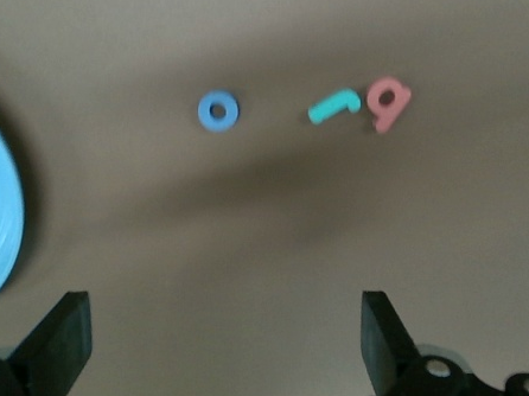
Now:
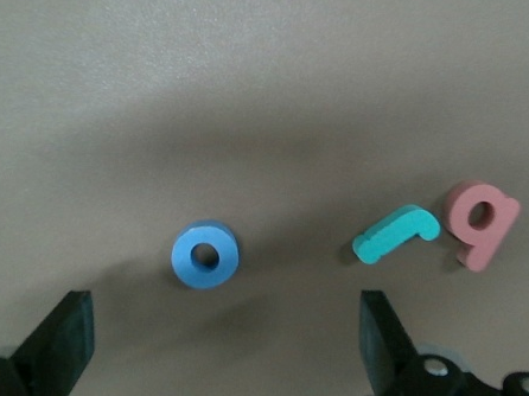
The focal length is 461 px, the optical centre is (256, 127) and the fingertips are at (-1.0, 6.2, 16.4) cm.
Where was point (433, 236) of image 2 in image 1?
[356, 109]
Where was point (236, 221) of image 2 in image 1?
[237, 91]
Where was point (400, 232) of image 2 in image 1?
[336, 106]
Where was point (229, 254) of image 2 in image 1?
[232, 111]
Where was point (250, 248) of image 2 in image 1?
[245, 108]
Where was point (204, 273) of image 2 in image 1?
[217, 122]
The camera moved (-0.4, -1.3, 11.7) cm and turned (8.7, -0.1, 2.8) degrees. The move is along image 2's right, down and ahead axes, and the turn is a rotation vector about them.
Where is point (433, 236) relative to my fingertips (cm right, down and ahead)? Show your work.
Same point in image 1: (356, 109)
Lens distortion: small
With the camera's turn undone = (356, 109) rotated by (-8.7, 0.1, -2.8) degrees = (358, 174)
Disparity in x = 358 - 433 = -75 px
Pixels from centre = 358 - 256 = 102 px
Depth = (focal length * move right - pixels from centre * move ahead) / disparity = (461 * (-0.4) - 102 * 11.7) / (-75) = (-184.4 - 1193.4) / (-75) = -1377.8 / (-75) = 18.4 cm
Right of the camera = (x - centre x) * depth / focal length = (433 - 256) * 18.4 / 461 = 7.1 cm
Down from the camera = (y - centre y) * depth / focal length = (236 - 127) * 18.4 / 461 = 4.4 cm
Offset = (right, down, depth) - fingertips = (7.1, 4.4, 18.4) - (-1.0, 6.2, 16.4) = (8.1, -1.8, 2.0) cm
If I closed now, would that point be between the fingertips? no
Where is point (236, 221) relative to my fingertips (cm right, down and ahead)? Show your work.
Same point in image 1: (237, 91)
Lens distortion: small
With the camera's turn undone = (237, 91) rotated by (-8.7, 0.1, -2.8) degrees = (238, 162)
Disparity in y = 162 - 221 = -59 px
Pixels from centre = 162 - 127 = 35 px
Depth = (focal length * move down - pixels from centre * move ahead) / disparity = (461 * (-1.3) - 35 * 11.7) / (-59) = (-599.3 - 409.5) / (-59) = -1008.8 / (-59) = 17.1 cm
Right of the camera = (x - centre x) * depth / focal length = (236 - 256) * 17.1 / 461 = -0.7 cm
Down from the camera = (y - centre y) * depth / focal length = (221 - 127) * 17.1 / 461 = 3.5 cm
Offset = (right, down, depth) - fingertips = (-0.7, 3.5, 17.1) - (-1.0, 6.2, 16.4) = (0.3, -2.7, 0.7) cm
If I closed now, would that point be between the fingertips? no
